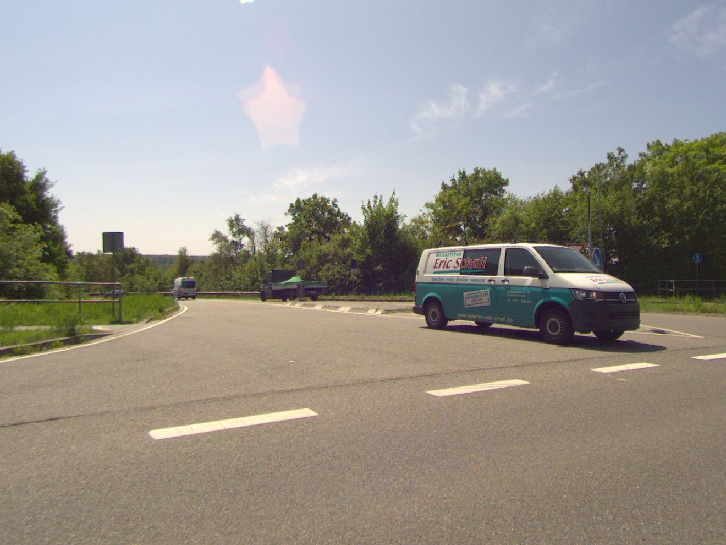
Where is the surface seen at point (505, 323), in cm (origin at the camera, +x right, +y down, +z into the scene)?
(351, 121, 1360)

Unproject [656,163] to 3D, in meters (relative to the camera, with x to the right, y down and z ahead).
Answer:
(19.31, -6.88, 36.20)

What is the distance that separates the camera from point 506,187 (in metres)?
40.7

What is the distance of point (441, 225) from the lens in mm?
43756

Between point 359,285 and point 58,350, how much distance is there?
33158mm

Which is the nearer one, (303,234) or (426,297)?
(426,297)

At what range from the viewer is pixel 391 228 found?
41.5m

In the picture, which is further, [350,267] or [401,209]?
[401,209]

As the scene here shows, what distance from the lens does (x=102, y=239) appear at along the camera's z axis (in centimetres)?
1614

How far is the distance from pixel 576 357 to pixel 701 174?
34.1m

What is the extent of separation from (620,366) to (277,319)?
9.00 m

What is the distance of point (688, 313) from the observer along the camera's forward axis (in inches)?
682

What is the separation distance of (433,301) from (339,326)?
2.35m

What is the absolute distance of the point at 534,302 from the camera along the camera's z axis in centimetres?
1065

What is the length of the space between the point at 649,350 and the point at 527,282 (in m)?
2.46

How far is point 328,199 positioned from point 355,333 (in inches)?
1863

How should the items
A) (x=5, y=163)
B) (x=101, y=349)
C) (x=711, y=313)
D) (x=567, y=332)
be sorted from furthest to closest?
1. (x=5, y=163)
2. (x=711, y=313)
3. (x=567, y=332)
4. (x=101, y=349)

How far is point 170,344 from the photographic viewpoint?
30.8 ft

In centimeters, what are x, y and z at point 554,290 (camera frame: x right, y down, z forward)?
(356, 31, 1024)

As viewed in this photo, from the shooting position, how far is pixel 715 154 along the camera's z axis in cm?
3805

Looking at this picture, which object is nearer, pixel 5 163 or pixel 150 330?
pixel 150 330

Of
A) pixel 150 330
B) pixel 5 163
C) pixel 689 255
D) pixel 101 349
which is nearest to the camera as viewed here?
pixel 101 349

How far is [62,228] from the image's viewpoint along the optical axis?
4208 cm
